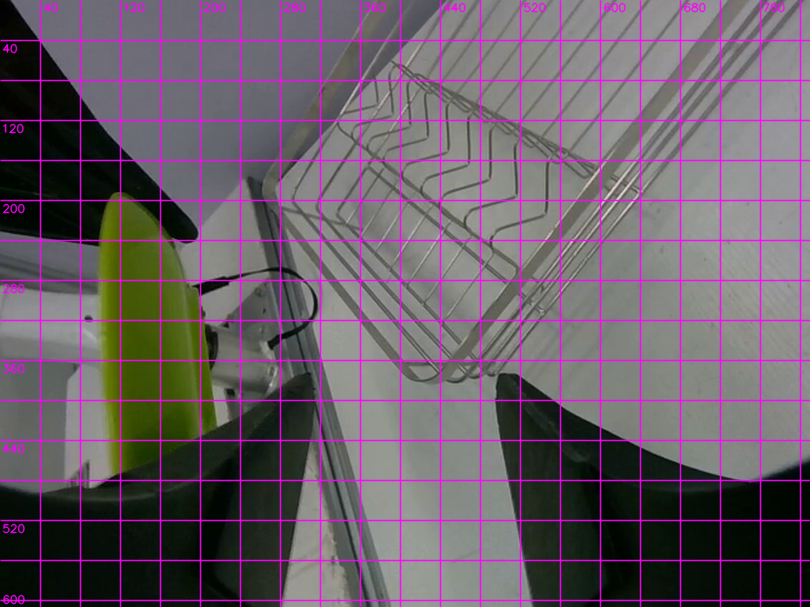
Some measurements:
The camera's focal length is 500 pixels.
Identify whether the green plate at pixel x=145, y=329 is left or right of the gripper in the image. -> left
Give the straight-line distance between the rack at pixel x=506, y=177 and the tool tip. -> approx. 0.339 m
